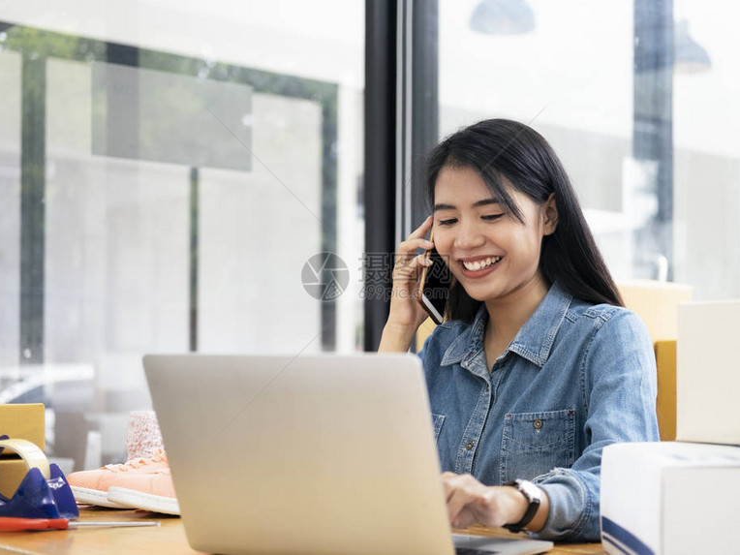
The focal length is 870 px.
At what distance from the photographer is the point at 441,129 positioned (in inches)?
101

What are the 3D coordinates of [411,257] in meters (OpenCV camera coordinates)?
(0.07, -0.04, 1.53)

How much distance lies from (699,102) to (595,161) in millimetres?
311

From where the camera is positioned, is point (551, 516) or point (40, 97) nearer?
point (551, 516)

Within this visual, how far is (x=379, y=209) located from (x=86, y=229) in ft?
2.78

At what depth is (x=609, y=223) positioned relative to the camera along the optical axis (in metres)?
2.09

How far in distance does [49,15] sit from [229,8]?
519 millimetres

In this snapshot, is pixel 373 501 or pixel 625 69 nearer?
pixel 373 501

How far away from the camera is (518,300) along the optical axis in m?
1.39

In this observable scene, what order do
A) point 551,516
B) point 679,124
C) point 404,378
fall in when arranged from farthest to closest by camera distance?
point 679,124 → point 551,516 → point 404,378

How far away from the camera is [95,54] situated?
2.30 m

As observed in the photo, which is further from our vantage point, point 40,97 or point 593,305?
point 40,97

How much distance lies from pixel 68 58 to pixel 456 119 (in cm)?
107

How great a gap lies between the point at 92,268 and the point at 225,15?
83 centimetres

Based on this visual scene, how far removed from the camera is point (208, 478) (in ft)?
2.51

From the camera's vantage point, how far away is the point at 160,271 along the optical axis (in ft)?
7.76

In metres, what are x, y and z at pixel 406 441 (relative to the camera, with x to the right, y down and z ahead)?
(0.03, 0.13, 0.67)

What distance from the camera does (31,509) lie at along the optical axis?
38.3 inches

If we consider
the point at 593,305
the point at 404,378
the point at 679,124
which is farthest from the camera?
the point at 679,124

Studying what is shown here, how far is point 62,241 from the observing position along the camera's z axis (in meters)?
2.24

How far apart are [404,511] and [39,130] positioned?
1846mm

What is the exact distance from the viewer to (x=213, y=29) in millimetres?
2497

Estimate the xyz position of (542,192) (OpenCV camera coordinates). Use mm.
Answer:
(265, -131, 1336)
